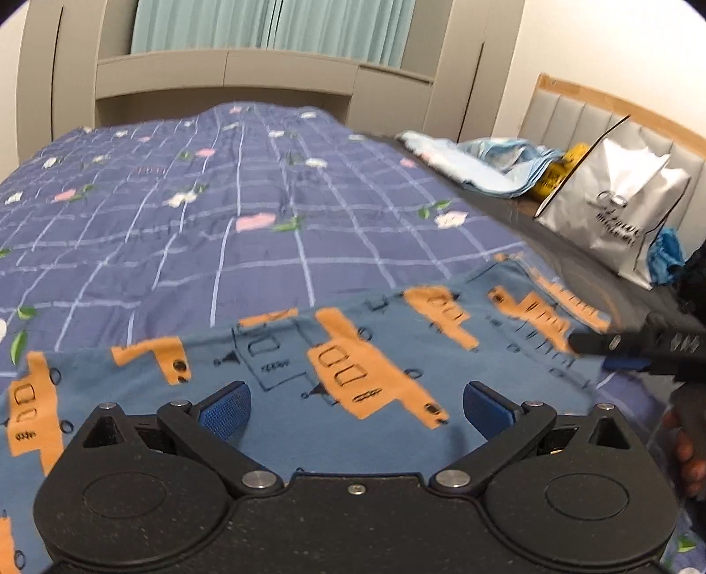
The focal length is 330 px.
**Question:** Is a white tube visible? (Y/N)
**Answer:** N

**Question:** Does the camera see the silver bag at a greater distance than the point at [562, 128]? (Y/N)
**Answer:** N

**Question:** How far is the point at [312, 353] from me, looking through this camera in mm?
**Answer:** about 189 mm

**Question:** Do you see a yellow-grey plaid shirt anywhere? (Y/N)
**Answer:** N

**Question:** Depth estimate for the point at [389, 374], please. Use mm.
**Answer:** about 188 mm

